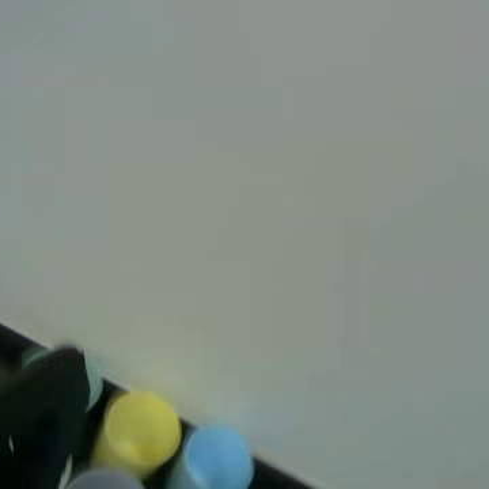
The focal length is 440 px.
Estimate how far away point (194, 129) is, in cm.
37.3
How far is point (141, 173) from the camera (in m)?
0.390
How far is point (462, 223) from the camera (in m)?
0.384
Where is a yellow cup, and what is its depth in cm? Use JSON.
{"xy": [139, 433], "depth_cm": 42.3}
